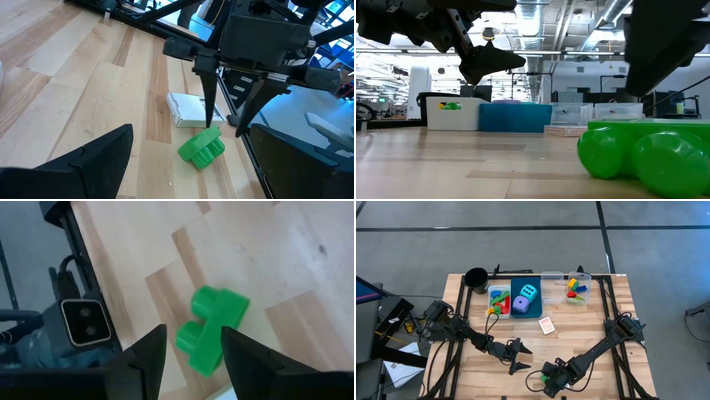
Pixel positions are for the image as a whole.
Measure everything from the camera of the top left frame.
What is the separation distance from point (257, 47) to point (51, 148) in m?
0.216

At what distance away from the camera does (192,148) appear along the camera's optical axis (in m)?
0.231

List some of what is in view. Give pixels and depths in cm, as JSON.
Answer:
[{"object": "small white box", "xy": [191, 108], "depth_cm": 29.4}]

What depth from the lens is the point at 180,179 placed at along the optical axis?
0.707 feet

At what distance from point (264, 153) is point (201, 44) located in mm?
529

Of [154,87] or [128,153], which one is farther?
[154,87]

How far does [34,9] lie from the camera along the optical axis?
35.5cm

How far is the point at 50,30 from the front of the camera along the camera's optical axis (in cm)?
32.5

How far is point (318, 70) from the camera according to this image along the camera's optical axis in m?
0.169

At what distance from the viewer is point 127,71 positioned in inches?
13.00

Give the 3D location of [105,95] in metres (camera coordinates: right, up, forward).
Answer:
(-0.107, 0.008, 0.265)

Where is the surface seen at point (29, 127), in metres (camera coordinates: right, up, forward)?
(-0.156, -0.028, 0.186)

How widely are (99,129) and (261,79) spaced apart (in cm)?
20.1

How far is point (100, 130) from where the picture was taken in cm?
21.8

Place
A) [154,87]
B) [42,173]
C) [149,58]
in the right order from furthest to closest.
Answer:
[149,58], [154,87], [42,173]

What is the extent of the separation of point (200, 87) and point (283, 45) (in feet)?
0.893

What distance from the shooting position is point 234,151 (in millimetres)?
293

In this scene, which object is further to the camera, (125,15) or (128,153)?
(125,15)
